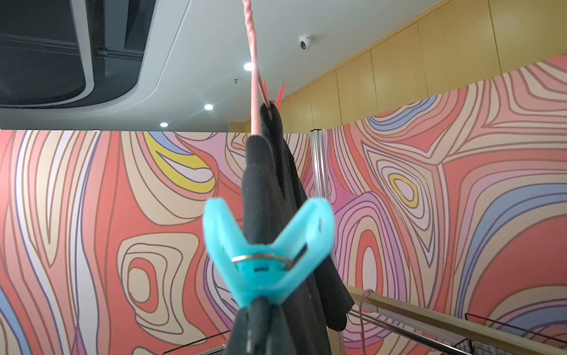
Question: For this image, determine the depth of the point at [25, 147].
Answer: Somewhere near 61.7 centimetres.

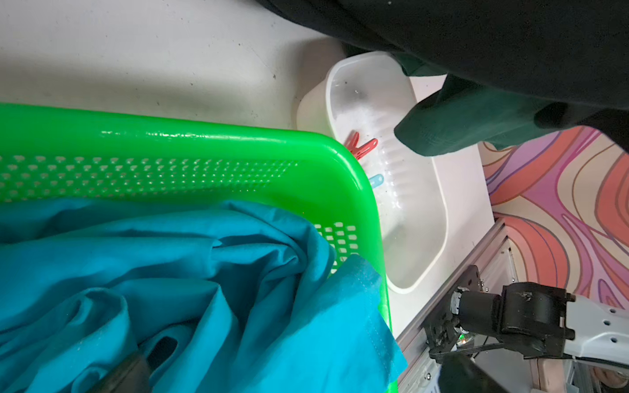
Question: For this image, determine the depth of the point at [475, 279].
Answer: Somewhere near 58.3 centimetres.

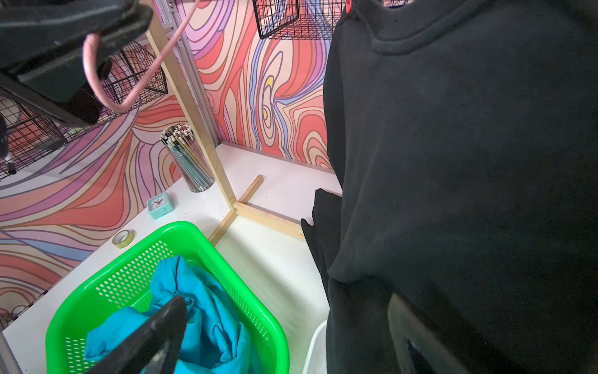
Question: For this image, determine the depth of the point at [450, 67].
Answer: Somewhere near 10.2 centimetres.

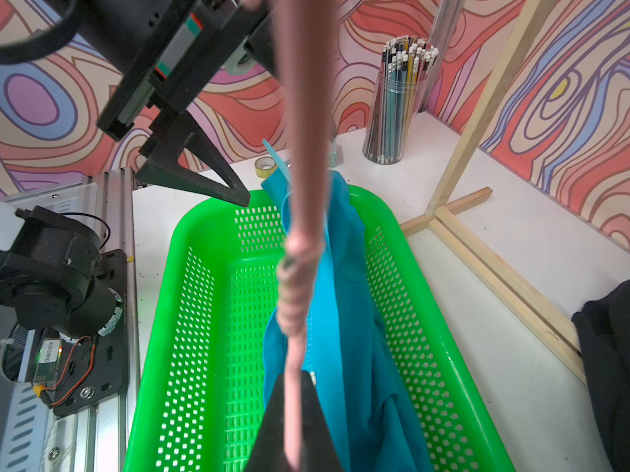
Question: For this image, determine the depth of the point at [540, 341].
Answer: Somewhere near 35.1 centimetres.

